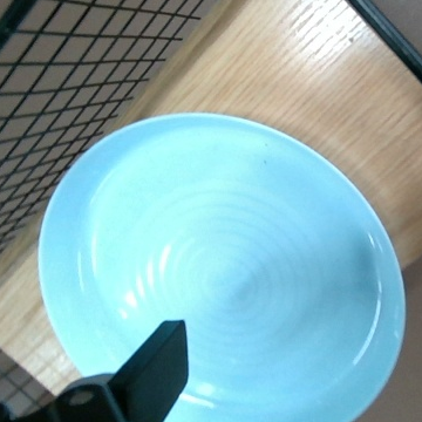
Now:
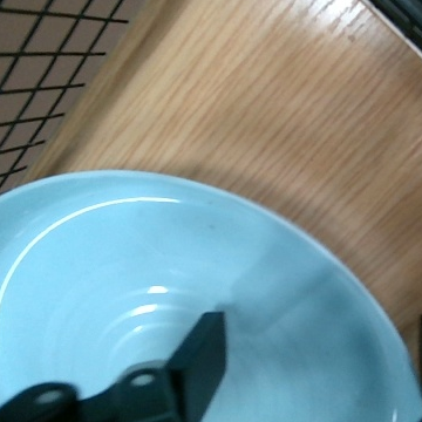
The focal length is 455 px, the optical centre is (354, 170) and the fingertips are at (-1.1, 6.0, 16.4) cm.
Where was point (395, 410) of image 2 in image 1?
[379, 304]
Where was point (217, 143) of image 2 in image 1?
[255, 105]
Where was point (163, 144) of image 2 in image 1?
[217, 103]
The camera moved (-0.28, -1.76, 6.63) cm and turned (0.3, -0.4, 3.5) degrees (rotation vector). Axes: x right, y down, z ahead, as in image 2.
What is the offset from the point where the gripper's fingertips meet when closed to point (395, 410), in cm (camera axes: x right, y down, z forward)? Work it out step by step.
In image 1: (379, 304)
Lens distortion: small
Corrected for the turn = (379, 304) rotated by (-0.3, 0.4, -3.5) degrees = (390, 305)
Shift in y = 305 - 410 = -105 px
Pixels from centre = 305 - 170 = 135 px
Depth = (focal length * move down - pixels from centre * move ahead) / shift = (455 * (-1.76) - 135 * 6.63) / (-105) = (-800.8 - 895.05) / (-105) = -1695.85 / (-105) = 16.2 cm
Right of the camera = (x - centre x) * depth / focal length = (395 - 354) * 16.2 / 455 = 1.5 cm
Down from the camera = (y - centre y) * depth / focal length = (410 - 170) * 16.2 / 455 = 8.5 cm
From the fingertips = (right, down, depth) - fingertips = (1.5, 8.5, 16.2) - (-1.1, 6.0, 16.4) = (2.6, 2.5, -0.2) cm
Between the fingers? no
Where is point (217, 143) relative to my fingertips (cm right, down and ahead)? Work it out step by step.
In image 1: (255, 105)
Lens distortion: small
Corrected for the turn = (255, 105) rotated by (-0.3, 0.4, -3.5) degrees = (255, 114)
Shift in x = 255 - 217 = 38 px
Pixels from centre = 255 - 354 = -99 px
Depth = (focal length * move right - pixels from centre * move ahead) / shift = (455 * (-0.28) - (-99) * 6.63) / 38 = (-127.4 - (-656.37)) / 38 = 528.97 / 38 = 13.9 cm
Right of the camera = (x - centre x) * depth / focal length = (217 - 354) * 13.9 / 455 = -4.2 cm
Down from the camera = (y - centre y) * depth / focal length = (143 - 170) * 13.9 / 455 = -0.8 cm
From the fingertips = (right, down, depth) - fingertips = (-4.2, -0.8, 13.9) - (-1.1, 6.0, 16.4) = (-3.1, -6.8, -2.5) cm
Between the fingers? no
